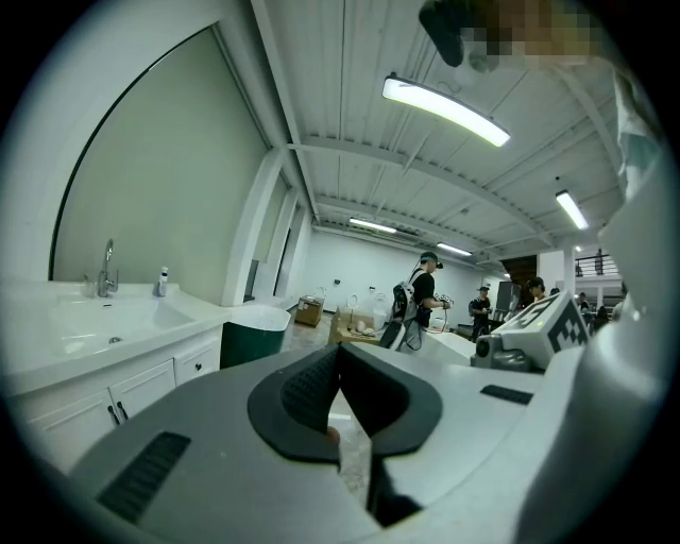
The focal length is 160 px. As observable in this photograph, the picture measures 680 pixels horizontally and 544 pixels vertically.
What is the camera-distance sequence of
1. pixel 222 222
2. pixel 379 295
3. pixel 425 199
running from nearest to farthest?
pixel 222 222
pixel 425 199
pixel 379 295

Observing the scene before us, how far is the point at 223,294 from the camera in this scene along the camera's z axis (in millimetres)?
1480

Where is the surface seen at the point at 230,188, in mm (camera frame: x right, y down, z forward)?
(-1007, -748, 1240)

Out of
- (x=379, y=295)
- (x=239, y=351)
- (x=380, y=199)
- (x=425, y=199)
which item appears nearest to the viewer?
(x=239, y=351)

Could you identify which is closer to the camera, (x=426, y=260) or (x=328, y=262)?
(x=426, y=260)

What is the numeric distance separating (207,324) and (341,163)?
2503 mm

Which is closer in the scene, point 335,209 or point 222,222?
point 222,222

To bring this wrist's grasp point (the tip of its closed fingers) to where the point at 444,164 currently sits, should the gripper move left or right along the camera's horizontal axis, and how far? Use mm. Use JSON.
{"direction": "right", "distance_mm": 1359}

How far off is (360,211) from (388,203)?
60.4 cm

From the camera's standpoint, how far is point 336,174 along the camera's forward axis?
8.105 feet

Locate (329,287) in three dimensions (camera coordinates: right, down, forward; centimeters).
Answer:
(-21.1, 49.8, 416.2)

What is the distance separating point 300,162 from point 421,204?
7.406ft

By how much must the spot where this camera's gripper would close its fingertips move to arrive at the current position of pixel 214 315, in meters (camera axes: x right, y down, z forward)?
(-0.597, 0.169, 0.525)

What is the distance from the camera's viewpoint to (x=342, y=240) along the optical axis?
4.23m

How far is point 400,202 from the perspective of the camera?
2850 mm

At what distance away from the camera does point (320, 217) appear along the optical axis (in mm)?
4040

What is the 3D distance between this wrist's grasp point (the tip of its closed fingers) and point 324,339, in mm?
2750

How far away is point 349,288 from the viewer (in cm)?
416.6

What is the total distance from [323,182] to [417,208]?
1900 millimetres

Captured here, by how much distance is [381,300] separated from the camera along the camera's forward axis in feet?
13.69

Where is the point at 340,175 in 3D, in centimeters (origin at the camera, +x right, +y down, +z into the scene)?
(4.4, -156.3, 247.7)

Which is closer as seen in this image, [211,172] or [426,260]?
[211,172]

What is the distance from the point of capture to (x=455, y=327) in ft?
12.96

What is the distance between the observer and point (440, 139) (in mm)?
1296

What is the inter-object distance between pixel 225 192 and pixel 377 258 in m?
3.70

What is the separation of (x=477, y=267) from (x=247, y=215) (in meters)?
5.63

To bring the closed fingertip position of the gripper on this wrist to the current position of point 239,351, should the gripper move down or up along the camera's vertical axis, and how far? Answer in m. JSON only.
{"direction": "down", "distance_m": 0.533}
